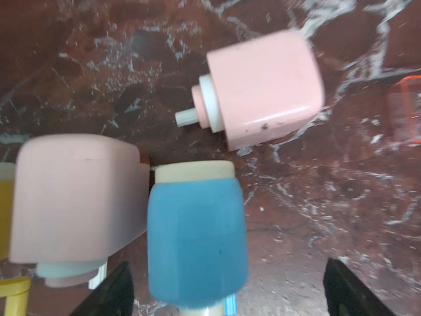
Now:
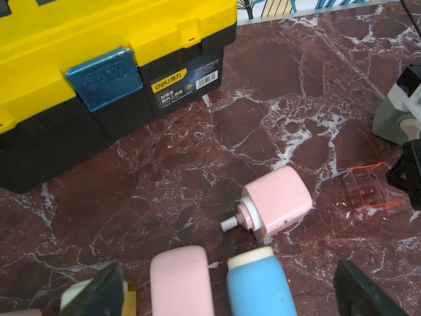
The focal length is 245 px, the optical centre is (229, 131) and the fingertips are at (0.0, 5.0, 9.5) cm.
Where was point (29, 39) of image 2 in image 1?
out of view
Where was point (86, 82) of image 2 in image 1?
out of view
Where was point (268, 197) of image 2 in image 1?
[243, 81]
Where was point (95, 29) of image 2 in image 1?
out of view
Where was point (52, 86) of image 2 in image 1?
out of view
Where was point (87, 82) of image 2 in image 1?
out of view
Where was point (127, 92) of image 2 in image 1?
out of view
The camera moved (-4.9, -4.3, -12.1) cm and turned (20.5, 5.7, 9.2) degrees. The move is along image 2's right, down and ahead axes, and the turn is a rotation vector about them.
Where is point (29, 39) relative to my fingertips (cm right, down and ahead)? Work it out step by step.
Match in image 1: out of view, so can't triangulate
Estimated depth ~ 21.8 cm
Right of the camera ~ -17.8 cm
Down from the camera ~ -7.7 cm
Offset = (right, down, depth) - fingertips = (-17.8, -7.7, 21.8) - (0.0, 5.0, 9.5) = (-17.8, -12.7, 12.3) cm
Between the fingers? no
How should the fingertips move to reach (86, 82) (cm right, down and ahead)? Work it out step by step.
Match in image 1: out of view, so can't triangulate
Estimated depth ~ 24.6 cm
Right of the camera ~ -14.4 cm
Down from the camera ~ -4.6 cm
Offset = (right, down, depth) - fingertips = (-14.4, -4.6, 24.6) - (0.0, 5.0, 9.5) = (-14.4, -9.6, 15.1) cm
Between the fingers? no
